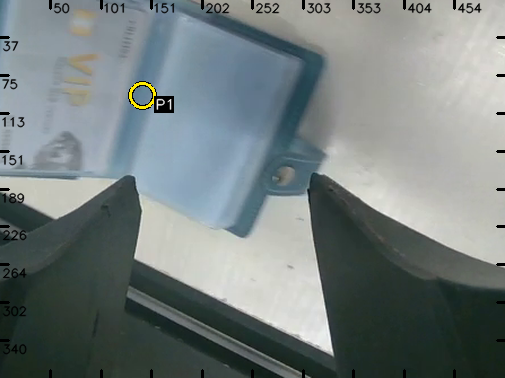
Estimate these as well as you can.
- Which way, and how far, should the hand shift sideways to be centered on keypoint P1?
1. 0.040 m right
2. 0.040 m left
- 2
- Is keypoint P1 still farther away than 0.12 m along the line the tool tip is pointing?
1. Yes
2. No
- 2
